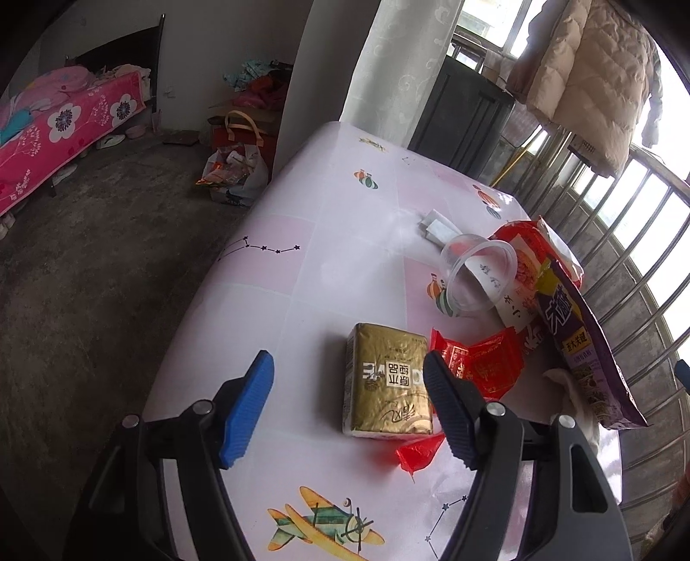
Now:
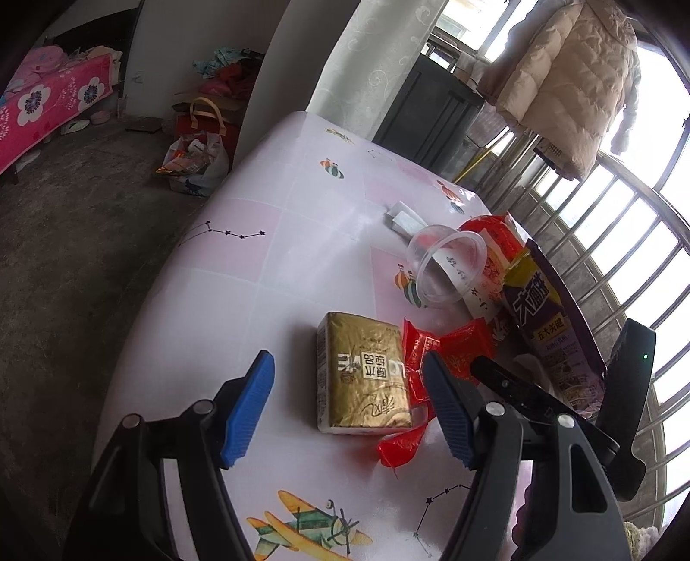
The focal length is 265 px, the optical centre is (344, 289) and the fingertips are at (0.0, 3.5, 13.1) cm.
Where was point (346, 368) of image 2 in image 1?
[370, 376]
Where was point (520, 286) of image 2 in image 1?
[549, 295]
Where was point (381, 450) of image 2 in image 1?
[399, 455]
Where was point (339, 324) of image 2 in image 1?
[366, 335]
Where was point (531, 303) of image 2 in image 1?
[561, 313]
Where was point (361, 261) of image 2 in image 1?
[394, 272]
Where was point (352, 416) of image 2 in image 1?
[372, 421]
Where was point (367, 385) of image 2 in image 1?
[390, 392]
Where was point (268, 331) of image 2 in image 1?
[301, 342]
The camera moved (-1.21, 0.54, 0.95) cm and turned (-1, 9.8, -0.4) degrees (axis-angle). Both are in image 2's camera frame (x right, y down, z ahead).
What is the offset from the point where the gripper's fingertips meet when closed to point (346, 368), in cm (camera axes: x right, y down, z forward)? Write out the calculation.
Match in image 1: (370, 376)
Lens distortion: small
Without the rotation = (370, 376) rotated by (1, -9.8, 0.4) degrees = (324, 371)
Parallax in x = 324 - 346 = -22 px
Pixels from centre = 324 - 344 = -20 px
Depth = (focal length * move right - pixels from centre * move ahead) / parallax = (265 * (-1.21) - (-20) * 0.95) / (-22) = (-320.65 - (-19)) / (-22) = -301.65 / (-22) = 13.7 cm
Right of the camera = (x - centre x) * depth / focal length = (346 - 344) * 13.7 / 265 = 0.1 cm
Down from the camera = (y - centre y) * depth / focal length = (368 - 289) * 13.7 / 265 = 4.1 cm
From the fingertips = (right, down, depth) - fingertips = (0.1, 4.1, 13.7) - (0.0, 3.5, 13.1) = (0.1, 0.6, 0.6) cm
Between the fingers? yes
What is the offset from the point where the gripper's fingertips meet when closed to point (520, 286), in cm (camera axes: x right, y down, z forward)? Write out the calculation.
Match in image 1: (549, 295)
Lens distortion: too large to triangulate
Depth: about 23.3 cm
Right of the camera: about 18.4 cm
Down from the camera: about -0.3 cm
From the fingertips = (right, down, depth) - fingertips = (18.4, -0.3, 23.3) - (0.0, 3.5, 13.1) = (18.4, -3.8, 10.2) cm
Between the fingers? no
